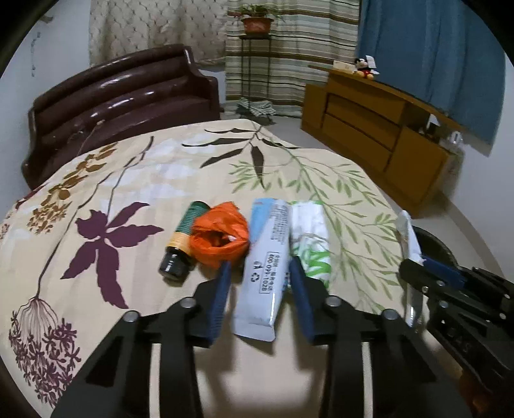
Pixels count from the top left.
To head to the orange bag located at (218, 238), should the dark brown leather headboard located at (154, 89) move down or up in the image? Down.
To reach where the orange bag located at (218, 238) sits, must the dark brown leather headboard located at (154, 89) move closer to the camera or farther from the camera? Closer.
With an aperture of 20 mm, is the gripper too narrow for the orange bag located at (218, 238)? Yep.
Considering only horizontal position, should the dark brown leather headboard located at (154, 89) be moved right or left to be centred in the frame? Right.
